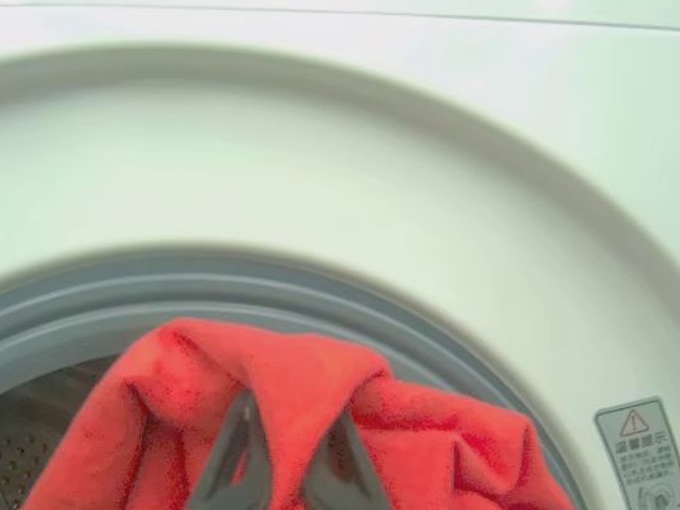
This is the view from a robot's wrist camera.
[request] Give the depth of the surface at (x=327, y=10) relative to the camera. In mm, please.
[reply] 193 mm
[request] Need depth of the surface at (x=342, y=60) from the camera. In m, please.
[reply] 0.196 m
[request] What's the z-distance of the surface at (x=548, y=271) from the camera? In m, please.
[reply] 0.225 m
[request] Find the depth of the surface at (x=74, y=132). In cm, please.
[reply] 19.8 cm
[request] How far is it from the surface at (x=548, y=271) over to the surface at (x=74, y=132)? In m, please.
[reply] 0.168 m
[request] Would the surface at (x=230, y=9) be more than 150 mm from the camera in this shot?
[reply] Yes
